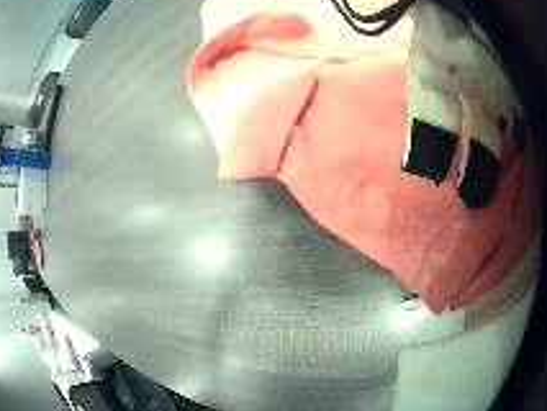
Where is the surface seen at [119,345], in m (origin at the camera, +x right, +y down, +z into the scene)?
(-0.275, 0.281, 0.230)

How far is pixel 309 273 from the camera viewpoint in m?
0.17

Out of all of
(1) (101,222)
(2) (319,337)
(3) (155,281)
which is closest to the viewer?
(2) (319,337)

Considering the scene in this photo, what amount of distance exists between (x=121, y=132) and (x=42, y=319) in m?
3.21

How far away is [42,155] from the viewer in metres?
0.34

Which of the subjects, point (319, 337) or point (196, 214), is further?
point (196, 214)

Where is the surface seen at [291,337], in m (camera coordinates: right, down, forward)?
(0.026, 0.124, 0.166)

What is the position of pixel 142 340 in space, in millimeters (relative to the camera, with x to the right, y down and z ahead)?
(-193, 223, 214)

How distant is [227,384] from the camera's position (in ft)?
0.58

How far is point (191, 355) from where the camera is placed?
19.0 cm

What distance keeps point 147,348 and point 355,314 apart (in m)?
0.30

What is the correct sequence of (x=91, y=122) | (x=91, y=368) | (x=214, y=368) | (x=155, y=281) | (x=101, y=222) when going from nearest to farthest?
(x=214, y=368), (x=155, y=281), (x=101, y=222), (x=91, y=122), (x=91, y=368)

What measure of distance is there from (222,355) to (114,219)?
26.6 cm

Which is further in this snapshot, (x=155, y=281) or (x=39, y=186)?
(x=39, y=186)

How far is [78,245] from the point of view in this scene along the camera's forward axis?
0.915 feet

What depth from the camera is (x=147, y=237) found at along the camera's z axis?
215mm

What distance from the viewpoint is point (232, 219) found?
0.611ft

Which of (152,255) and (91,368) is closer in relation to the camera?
(152,255)

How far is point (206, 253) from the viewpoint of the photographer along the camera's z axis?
192 millimetres

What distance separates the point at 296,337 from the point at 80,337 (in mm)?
1831

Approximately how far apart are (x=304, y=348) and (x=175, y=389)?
23.0 centimetres

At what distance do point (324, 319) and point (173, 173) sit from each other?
0.737 ft

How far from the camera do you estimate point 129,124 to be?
237 mm
